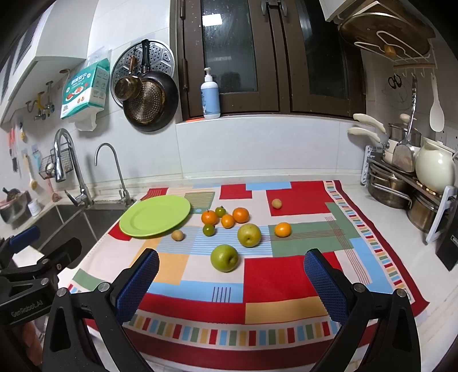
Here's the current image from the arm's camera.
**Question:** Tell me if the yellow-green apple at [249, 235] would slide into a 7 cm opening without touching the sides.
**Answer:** yes

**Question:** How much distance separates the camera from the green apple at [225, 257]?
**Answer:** 29.0 cm

